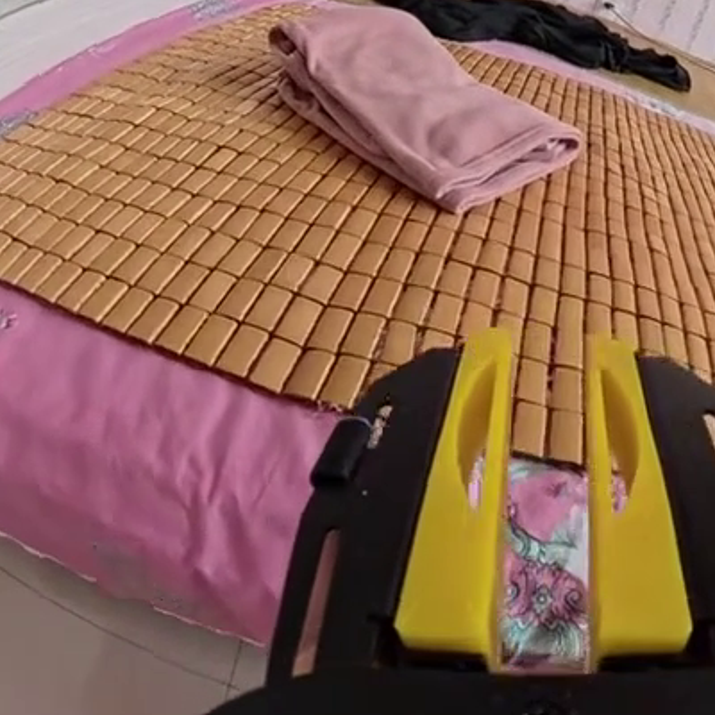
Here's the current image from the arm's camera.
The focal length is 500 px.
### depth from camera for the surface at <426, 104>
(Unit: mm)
I'd estimate 517 mm.

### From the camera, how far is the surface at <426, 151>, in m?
Estimated at 0.483 m.

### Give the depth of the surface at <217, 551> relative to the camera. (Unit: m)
Somewhere near 0.291 m.

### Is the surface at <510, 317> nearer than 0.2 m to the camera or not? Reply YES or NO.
NO

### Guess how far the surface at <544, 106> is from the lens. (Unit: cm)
The surface at <544, 106> sits about 71.3 cm away.

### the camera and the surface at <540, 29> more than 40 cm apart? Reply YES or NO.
YES

